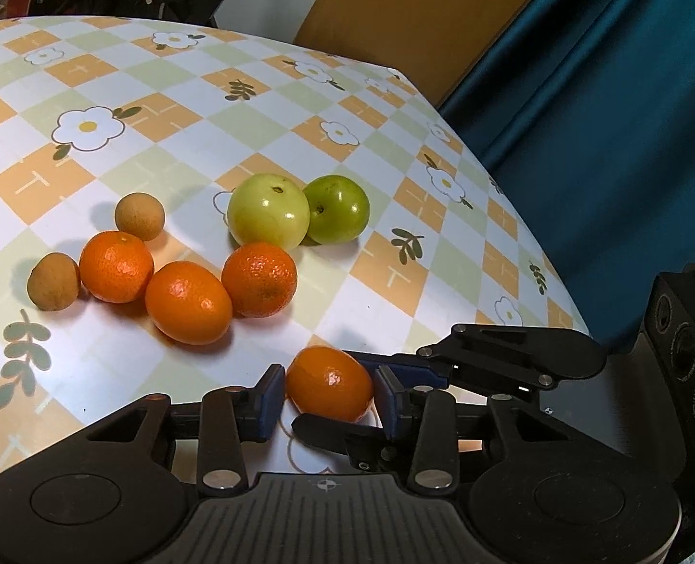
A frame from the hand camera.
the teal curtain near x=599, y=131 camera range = 409 mm
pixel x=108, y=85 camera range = 214 mm
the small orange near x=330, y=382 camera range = 147 mm
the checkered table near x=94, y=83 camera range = 207 mm
